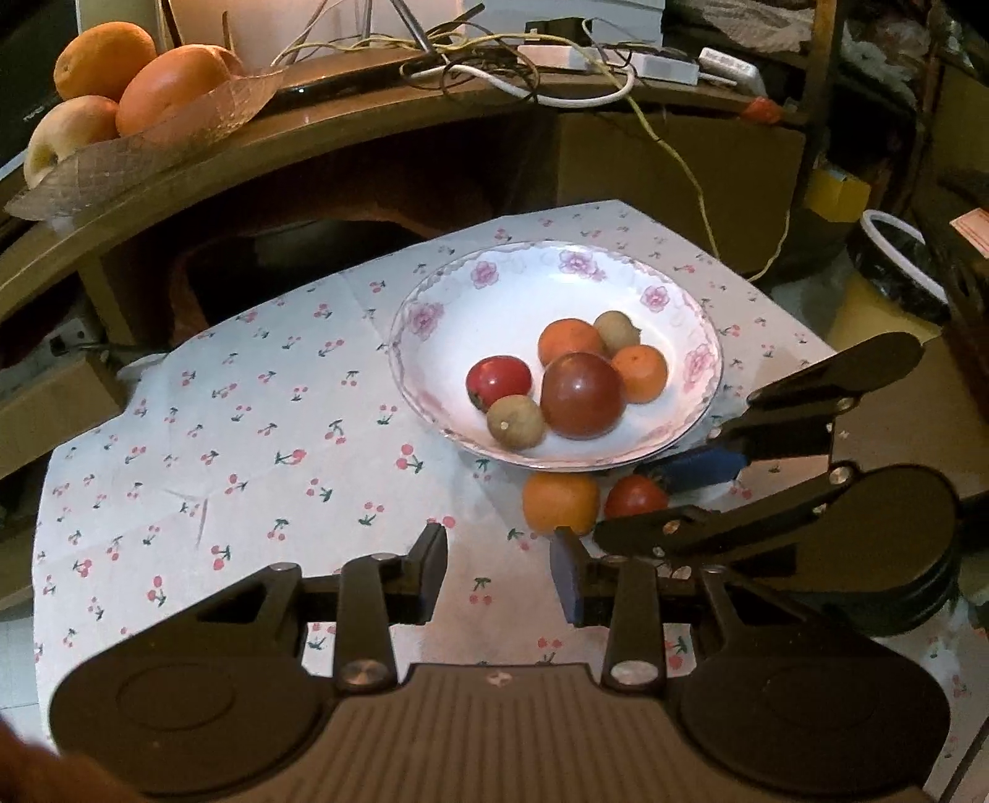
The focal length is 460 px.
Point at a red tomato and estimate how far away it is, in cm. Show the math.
Location: (496, 377)
Edges: (467, 392), (528, 367)
Size in pixels = sqrt((528 - 467)^2 + (392 - 367)^2) = 66 px
True size: about 3.3 cm
Depth = focal length * true size / size in pixels = 460 * 3.3 / 66 = 23.0 cm
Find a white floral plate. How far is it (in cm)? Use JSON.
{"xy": [489, 302], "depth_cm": 28.7}
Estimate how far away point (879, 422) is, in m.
0.109
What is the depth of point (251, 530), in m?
0.202
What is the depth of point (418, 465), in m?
0.227
